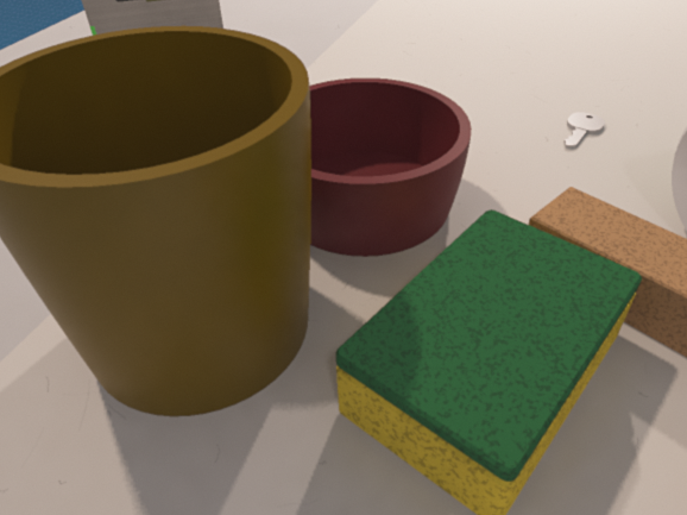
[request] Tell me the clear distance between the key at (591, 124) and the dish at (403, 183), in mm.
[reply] 78
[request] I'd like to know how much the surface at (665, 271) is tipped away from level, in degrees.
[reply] 0
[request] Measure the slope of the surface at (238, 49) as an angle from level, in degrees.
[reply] 88
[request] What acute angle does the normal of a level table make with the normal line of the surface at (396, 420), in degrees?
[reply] 89
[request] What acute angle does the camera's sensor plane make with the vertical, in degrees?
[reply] 42
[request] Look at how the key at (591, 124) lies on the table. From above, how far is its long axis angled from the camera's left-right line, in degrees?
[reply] 54
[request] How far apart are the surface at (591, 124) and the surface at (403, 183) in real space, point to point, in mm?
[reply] 169
